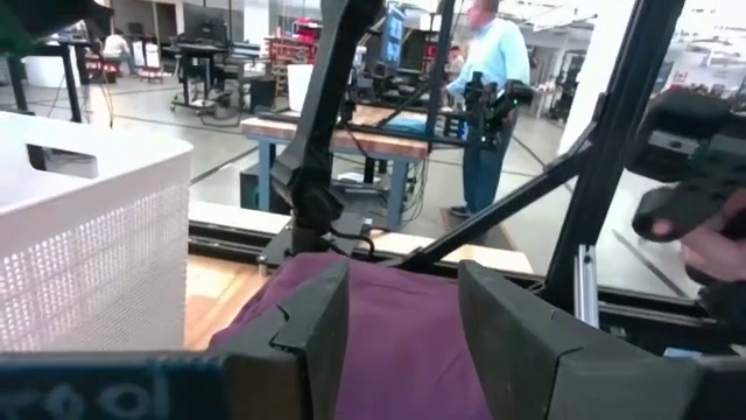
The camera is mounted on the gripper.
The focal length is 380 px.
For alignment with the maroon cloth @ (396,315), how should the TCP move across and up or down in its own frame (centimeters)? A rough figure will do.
1 cm right and 18 cm down.
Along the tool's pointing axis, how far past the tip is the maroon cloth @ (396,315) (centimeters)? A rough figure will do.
24 cm.
